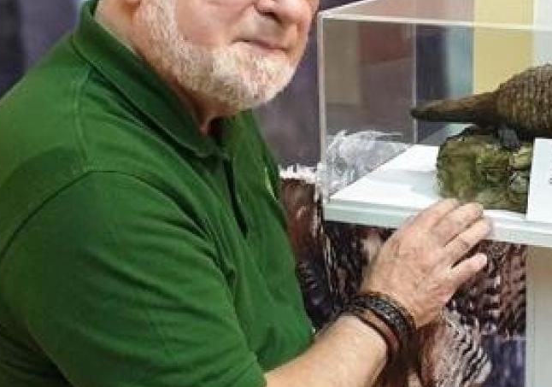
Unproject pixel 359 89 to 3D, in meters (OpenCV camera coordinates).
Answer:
(0.12, -0.15, 1.63)

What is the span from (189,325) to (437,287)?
15.9 inches

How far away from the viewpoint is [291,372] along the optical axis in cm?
113

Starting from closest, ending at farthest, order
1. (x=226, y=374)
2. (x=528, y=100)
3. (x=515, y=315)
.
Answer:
(x=226, y=374) → (x=528, y=100) → (x=515, y=315)

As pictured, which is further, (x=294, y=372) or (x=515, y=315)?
(x=515, y=315)

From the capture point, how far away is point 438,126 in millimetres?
1608

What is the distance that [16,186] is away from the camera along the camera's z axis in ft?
3.34

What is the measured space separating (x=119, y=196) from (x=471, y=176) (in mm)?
615

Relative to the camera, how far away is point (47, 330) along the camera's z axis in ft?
3.34

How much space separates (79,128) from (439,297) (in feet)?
1.65

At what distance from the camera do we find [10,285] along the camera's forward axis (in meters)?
1.03

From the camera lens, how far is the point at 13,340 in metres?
1.10

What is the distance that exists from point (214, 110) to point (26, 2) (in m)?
0.53

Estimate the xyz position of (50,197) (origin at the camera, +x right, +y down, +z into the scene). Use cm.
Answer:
(-20, 0, 99)

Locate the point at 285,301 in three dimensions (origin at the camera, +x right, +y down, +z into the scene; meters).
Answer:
(0.01, 0.12, 1.30)

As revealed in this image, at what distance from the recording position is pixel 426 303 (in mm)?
1304

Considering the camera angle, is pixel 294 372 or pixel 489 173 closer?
pixel 294 372

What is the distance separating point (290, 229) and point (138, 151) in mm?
1035

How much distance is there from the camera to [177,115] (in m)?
1.15

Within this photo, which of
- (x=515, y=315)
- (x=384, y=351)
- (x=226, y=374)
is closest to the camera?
(x=226, y=374)

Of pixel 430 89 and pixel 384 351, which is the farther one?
pixel 430 89

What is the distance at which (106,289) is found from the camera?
99 centimetres

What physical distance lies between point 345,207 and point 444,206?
6.4 inches
